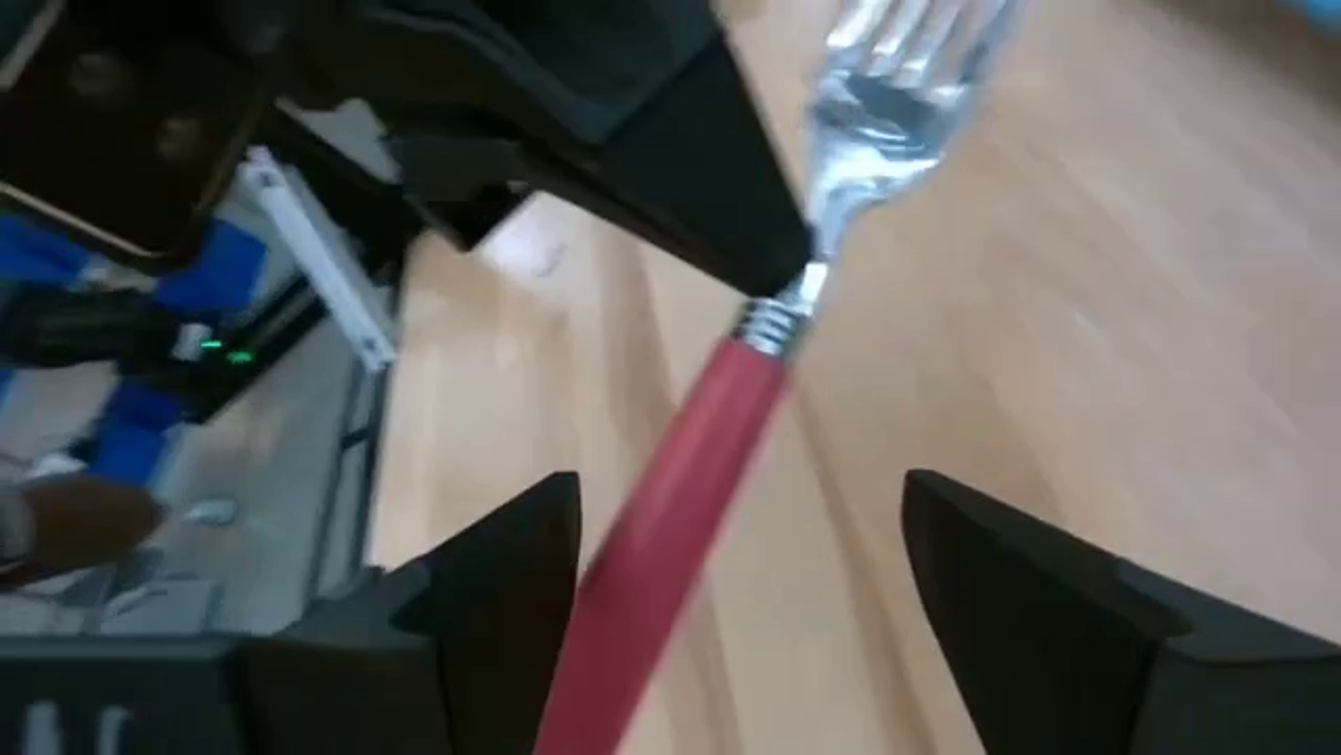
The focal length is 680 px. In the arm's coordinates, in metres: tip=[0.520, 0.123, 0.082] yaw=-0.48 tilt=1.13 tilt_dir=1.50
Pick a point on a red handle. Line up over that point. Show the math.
Red handle: pixel (692, 493)
Spot straight below the gripper: (738, 496)
Error right in the image ≈ -0.004 m
Error up in the image ≈ -0.001 m
Image right, in the arm's axes = (cos(yaw), sin(yaw)) = (cos(-0.48), sin(-0.48)) = (0.887, -0.462)
Image up, in the arm's axes = (-sin(yaw), cos(yaw)) = (0.462, 0.887)
Move = error right · image right + error up · image up = -0.004 · (0.887, -0.462) + (-0.001) · (0.462, 0.887) = (-0.004, 0.001) m
Goal = tip + move = (0.520, 0.123) + (-0.004, 0.001) = (0.516, 0.124) m
Distance to move = √((-0.004)² + 0.001²) = 0.004 m
Already lined up (within 0.02 m)? 0.004 < 0.02, so yes
